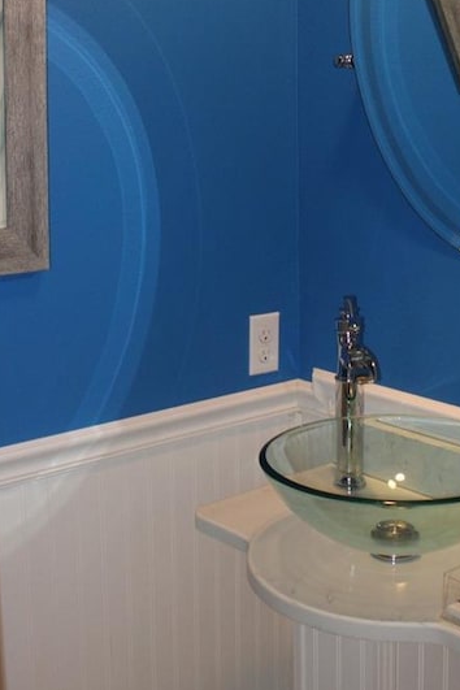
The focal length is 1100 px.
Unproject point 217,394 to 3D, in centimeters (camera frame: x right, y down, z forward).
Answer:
(-2, 9, 206)

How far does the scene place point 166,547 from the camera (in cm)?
203

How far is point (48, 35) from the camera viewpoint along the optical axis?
1694 mm

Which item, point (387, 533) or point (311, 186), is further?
point (311, 186)

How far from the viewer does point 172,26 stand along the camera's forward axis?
1.85m

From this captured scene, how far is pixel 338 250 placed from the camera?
204 cm

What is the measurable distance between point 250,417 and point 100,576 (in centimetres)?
40

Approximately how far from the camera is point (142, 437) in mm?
1945

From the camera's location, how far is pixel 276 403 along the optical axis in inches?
84.1

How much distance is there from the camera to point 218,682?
7.05ft

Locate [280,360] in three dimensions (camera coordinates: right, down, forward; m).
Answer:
(0.10, 0.03, 2.14)

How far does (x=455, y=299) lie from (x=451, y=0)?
49 centimetres

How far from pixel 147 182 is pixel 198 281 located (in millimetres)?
213

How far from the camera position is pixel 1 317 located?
173 cm

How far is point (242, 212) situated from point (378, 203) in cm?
25

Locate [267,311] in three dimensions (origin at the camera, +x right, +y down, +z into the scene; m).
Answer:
(0.07, -0.06, 2.09)

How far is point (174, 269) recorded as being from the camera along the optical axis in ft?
6.34

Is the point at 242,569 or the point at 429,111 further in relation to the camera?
the point at 242,569

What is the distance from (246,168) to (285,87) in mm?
177

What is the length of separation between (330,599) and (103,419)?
529mm
